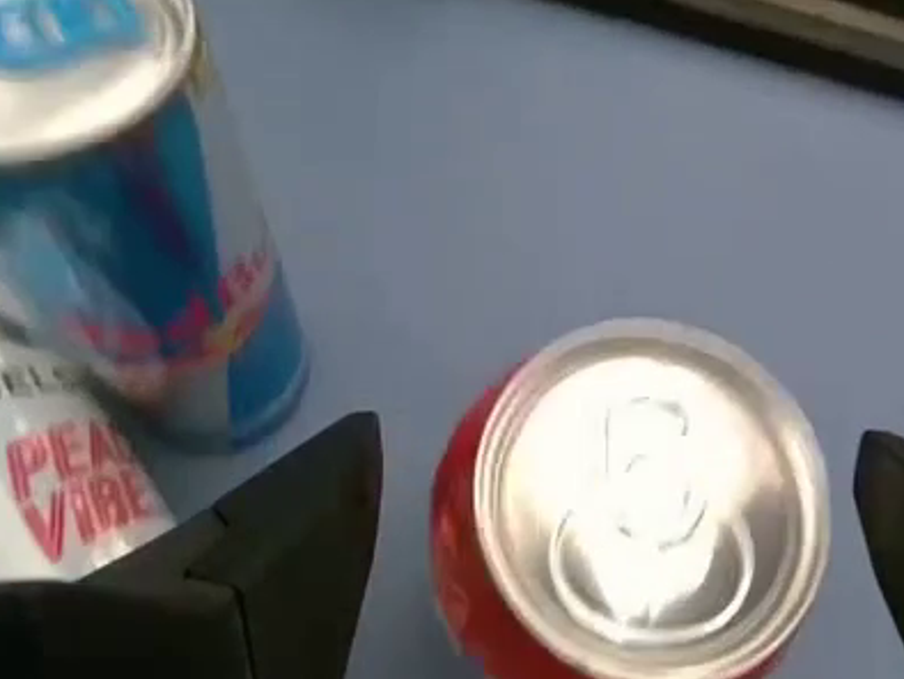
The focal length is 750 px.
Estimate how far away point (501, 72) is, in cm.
30.0
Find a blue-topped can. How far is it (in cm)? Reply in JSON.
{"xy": [19, 79], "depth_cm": 11.0}
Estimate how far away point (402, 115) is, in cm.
28.4
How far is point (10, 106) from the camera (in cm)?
10.9
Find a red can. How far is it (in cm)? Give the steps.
Location: (632, 496)
Endpoints: (432, 526), (827, 526)
Size in pixels = 827 − 432 = 395 px
Real size ≈ 6.0 cm
Distance = focal length × real size ÷ size in pixels = 750 × 6.0 ÷ 395 = 11.4 cm
